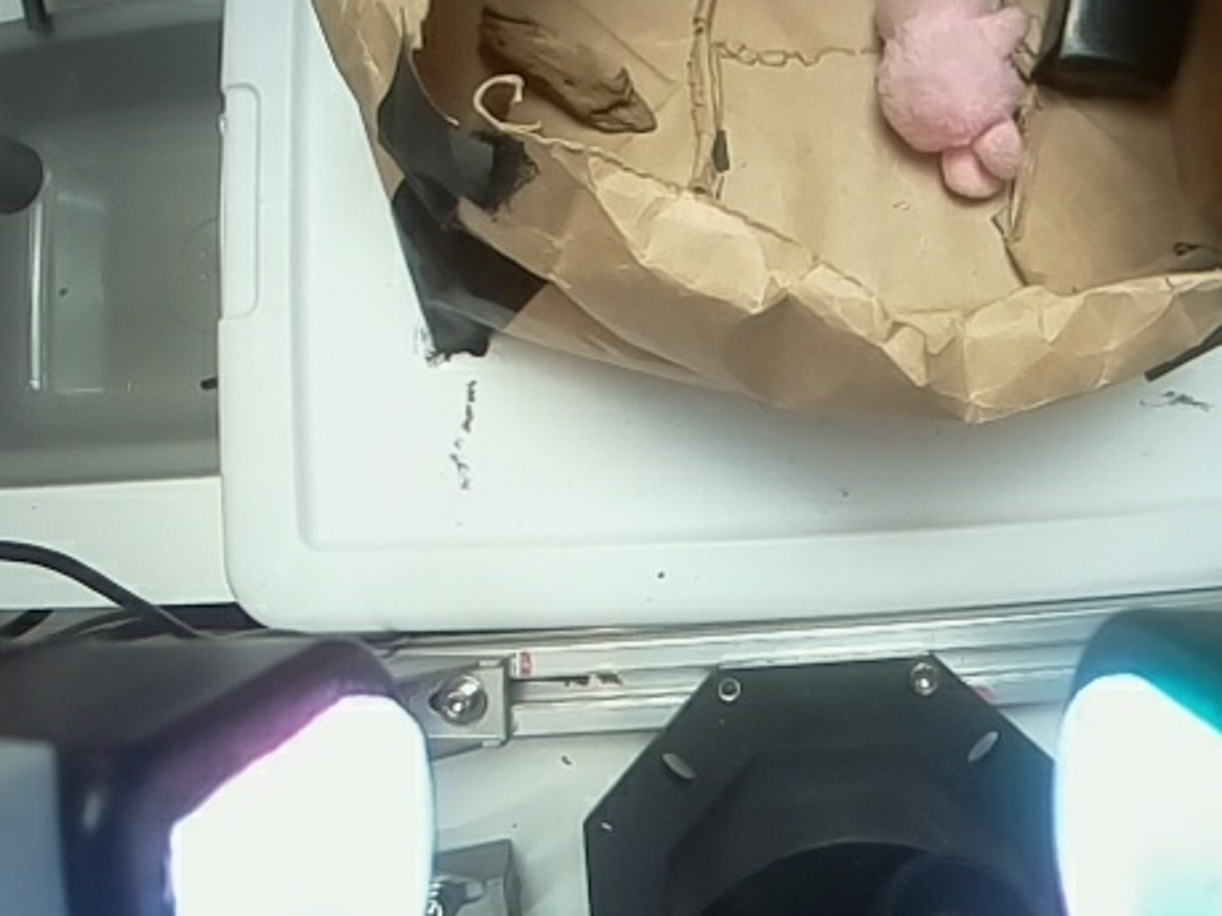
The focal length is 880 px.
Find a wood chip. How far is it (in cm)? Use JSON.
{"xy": [573, 67], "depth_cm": 27.9}
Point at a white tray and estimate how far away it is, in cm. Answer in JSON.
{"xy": [839, 507], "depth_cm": 28.8}
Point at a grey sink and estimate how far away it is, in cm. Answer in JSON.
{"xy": [41, 267], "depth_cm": 35.8}
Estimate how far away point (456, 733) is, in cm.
28.4
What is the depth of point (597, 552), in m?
0.289
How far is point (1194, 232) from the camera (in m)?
0.281
